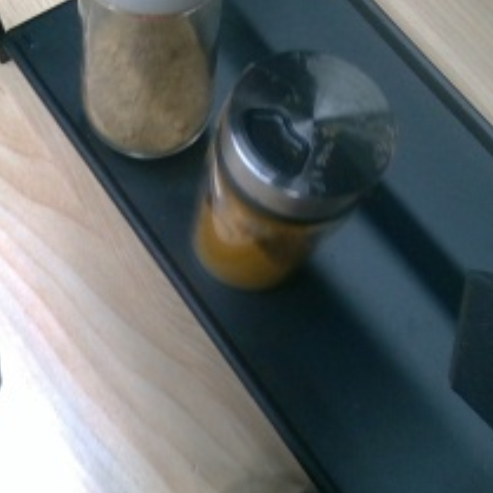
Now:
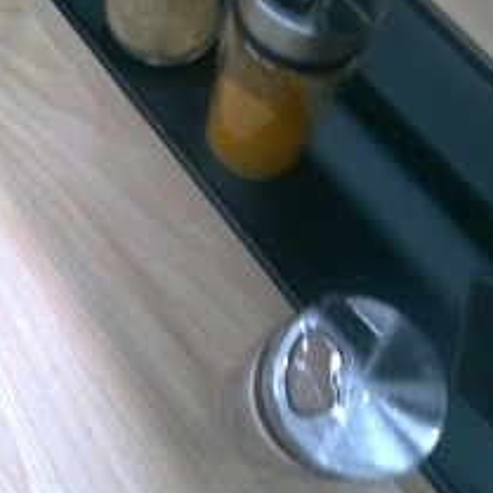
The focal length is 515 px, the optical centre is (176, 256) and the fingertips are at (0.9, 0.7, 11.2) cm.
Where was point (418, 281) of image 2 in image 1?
[421, 407]
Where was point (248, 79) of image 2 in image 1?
[235, 216]
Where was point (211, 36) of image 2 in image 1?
[200, 128]
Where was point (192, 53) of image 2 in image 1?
[179, 146]
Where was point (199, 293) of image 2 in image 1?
[182, 417]
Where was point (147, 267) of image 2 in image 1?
[127, 386]
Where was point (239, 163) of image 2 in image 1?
[228, 275]
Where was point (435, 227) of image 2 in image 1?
[442, 342]
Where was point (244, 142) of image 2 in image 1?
[233, 260]
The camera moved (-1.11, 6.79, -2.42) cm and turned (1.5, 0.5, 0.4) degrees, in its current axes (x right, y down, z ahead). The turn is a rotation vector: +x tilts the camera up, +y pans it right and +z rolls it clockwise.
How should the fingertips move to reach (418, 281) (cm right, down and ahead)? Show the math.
Match in image 1: (421, 407)
Lens distortion: small
Without the rotation = (421, 407) rotated by (-1.5, -0.5, -0.4) degrees = (419, 419)
Disparity in y = 419 − 281 = 138 px
Pixels from centre = 419 − 256 = 163 px
Depth = (focal length × move down − pixels from centre × move ahead) / disparity = (515 × 6.79 − 163 × (-2.42)) / 138 = (3496.85 − (-394.46)) / 138 = 3891.31 / 138 = 28.2 cm
Right of the camera ≈ 13.4 cm
Down from the camera ≈ 1.4 cm
From the fingertips = (right, down, depth) − fingertips = (13.4, 1.4, 28.2) − (0.9, 0.7, 11.2) = (12.5, 0.7, 17.0) cm
Between the fingers? no
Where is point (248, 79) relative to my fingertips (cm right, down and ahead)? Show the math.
Match in image 1: (235, 216)
Lens distortion: small
Without the rotation = (235, 216) rotated by (-1.5, -0.5, -0.4) degrees = (230, 229)
Disparity in y = 229 − 79 = 150 px
Pixels from centre = 229 − 256 = -27 px
Depth = (focal length × move down − pixels from centre × move ahead) / disparity = (515 × 6.79 − (-27) × (-2.42)) / 150 = (3496.85 − 65.34) / 150 = 3431.51 / 150 = 22.9 cm
Right of the camera = (x − centre x) × depth / focal length = (248 − 176) × 22.9 / 515 = 3.2 cm
Down from the camera = (y − centre y) × depth / focal length = (79 − 256) × 22.9 / 515 = -7.9 cm
From the fingertips = (right, down, depth) − fingertips = (3.2, -7.9, 22.9) − (0.9, 0.7, 11.2) = (2.3, -8.6, 11.7) cm
Between the fingers? no
